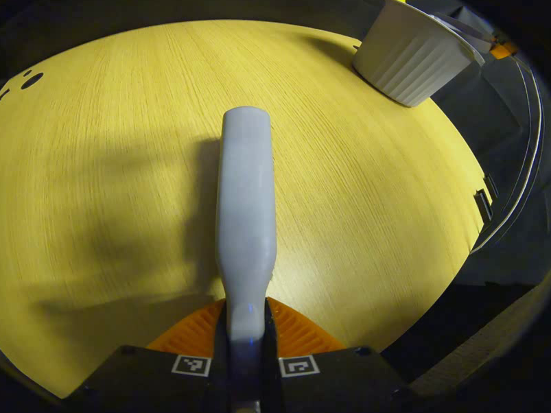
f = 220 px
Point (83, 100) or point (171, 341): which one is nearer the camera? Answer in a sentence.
The closer one is point (171, 341).

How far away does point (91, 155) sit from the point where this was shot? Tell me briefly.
Depth: 6.0 inches.

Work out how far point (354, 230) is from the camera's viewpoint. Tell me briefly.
Looks like 8.6 inches.

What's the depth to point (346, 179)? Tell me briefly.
Estimated at 9.3 inches.

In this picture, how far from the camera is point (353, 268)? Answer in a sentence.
Point (353, 268) sits about 8.0 inches away.

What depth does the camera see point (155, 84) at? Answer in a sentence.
It's 7.7 inches away.

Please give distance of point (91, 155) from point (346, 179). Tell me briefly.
Straight line: 10.7 inches.

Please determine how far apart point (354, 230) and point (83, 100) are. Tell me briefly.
Roughly 14.3 inches.

